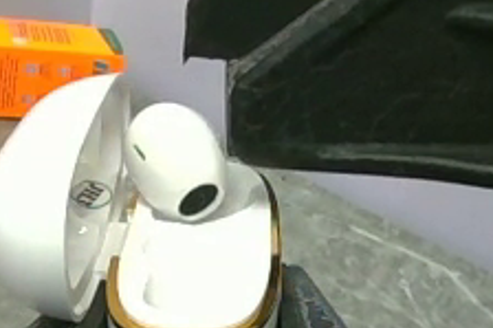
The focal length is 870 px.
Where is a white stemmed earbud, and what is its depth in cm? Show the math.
Position in the image: (177, 164)
Edge pixels: (176, 104), (176, 219)
Size in the image = 219 − 104 = 115 px
Physical size ≈ 1.8 cm
Depth = focal length × physical size / size in the image = 870 × 1.8 / 115 = 13.6 cm
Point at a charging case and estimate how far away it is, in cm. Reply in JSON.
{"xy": [190, 289], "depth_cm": 11.3}
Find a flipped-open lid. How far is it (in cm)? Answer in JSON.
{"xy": [53, 197], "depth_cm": 10.3}
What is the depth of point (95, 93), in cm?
12.3
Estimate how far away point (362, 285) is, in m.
0.68
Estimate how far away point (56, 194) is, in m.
0.10
